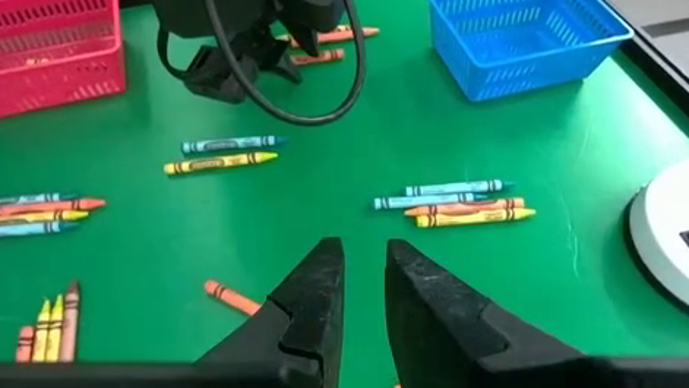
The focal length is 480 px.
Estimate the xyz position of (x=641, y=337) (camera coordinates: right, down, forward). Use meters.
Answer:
(0.196, 0.094, 0.322)

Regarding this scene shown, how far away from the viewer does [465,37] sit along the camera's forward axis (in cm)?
48.6

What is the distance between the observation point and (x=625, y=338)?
0.321 m

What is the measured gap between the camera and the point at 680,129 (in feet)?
1.398

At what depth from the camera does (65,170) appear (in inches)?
15.31

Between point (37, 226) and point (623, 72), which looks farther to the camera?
point (623, 72)

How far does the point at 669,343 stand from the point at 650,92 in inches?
9.63

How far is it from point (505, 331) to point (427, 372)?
18 mm

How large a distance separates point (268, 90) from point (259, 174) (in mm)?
100

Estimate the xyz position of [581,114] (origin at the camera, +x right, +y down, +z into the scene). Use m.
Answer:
(0.214, -0.072, 0.435)

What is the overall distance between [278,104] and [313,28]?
0.107 m

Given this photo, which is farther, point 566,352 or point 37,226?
point 37,226

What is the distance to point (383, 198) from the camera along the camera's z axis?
371mm

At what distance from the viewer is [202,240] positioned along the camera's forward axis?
354 mm

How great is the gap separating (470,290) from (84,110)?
1.457 ft

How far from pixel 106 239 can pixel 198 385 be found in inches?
14.29

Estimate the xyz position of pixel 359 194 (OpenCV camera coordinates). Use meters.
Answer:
(0.011, 0.000, 0.382)

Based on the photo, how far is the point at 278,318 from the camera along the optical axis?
0.069 m

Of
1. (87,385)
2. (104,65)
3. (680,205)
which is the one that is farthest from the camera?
(104,65)

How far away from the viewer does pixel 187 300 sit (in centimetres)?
32.8

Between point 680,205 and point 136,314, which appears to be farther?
point 680,205

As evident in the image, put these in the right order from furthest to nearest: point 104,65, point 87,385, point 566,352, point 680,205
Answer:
point 104,65 > point 680,205 > point 566,352 > point 87,385

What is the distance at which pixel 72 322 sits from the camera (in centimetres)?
31.2
